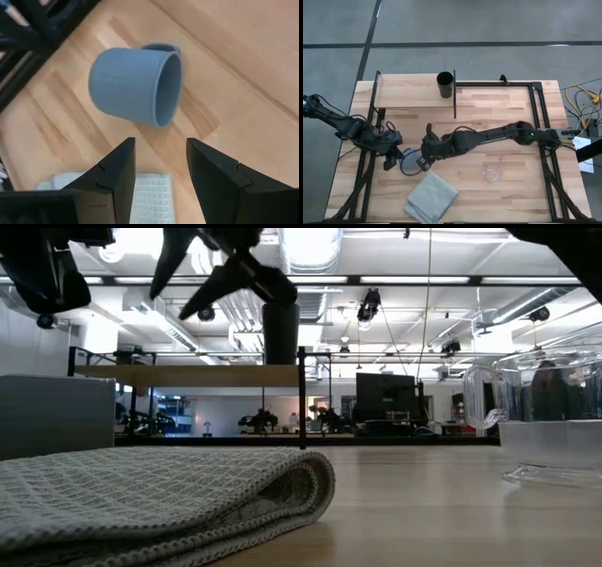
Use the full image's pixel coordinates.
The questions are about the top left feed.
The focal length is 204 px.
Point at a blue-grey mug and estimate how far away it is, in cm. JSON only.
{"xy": [136, 84], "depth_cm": 19.9}
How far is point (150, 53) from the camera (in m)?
0.21
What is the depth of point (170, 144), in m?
0.26
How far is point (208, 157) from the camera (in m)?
0.08
